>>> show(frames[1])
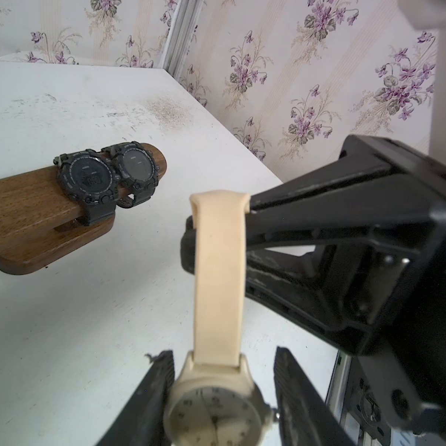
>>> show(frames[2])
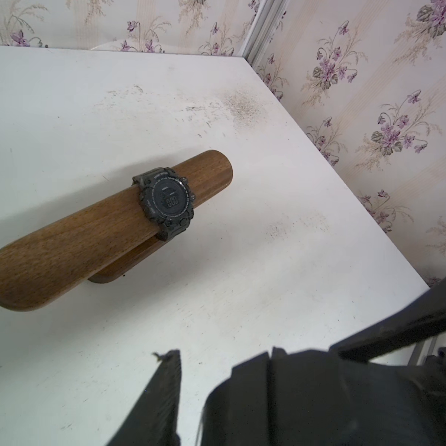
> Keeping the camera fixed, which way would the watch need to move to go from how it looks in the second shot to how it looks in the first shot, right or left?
Left.
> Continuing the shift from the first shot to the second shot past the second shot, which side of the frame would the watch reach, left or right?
Right.
